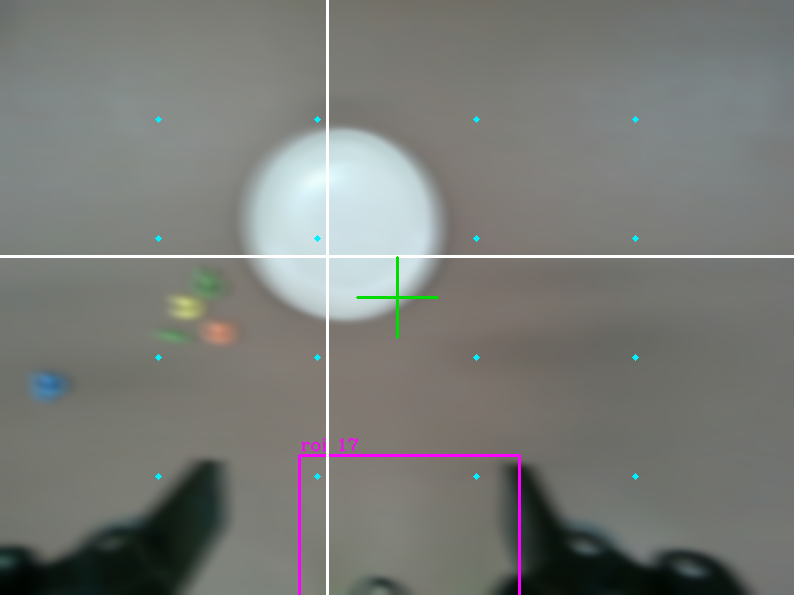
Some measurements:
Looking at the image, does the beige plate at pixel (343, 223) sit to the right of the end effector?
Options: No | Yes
No
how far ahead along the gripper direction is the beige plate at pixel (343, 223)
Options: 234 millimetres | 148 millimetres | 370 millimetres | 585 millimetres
370 millimetres
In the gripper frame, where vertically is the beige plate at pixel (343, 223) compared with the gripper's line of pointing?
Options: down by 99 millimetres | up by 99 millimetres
up by 99 millimetres
